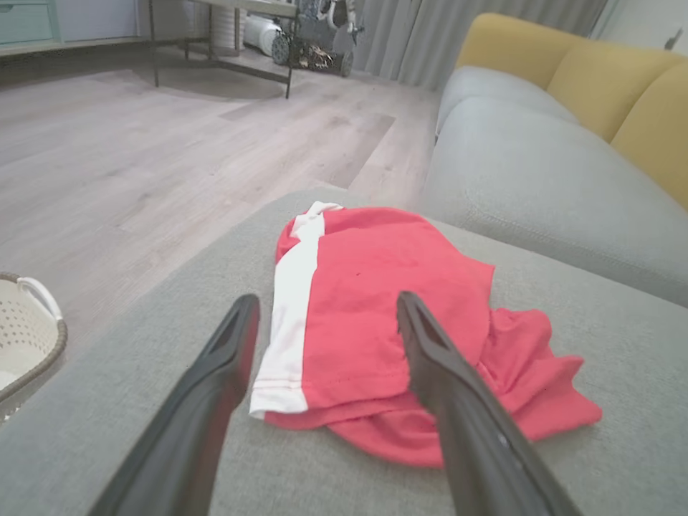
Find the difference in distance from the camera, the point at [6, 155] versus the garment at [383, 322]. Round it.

77 centimetres.

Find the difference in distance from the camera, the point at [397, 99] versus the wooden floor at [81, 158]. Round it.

166 centimetres.

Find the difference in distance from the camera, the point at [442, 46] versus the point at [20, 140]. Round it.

215 centimetres.

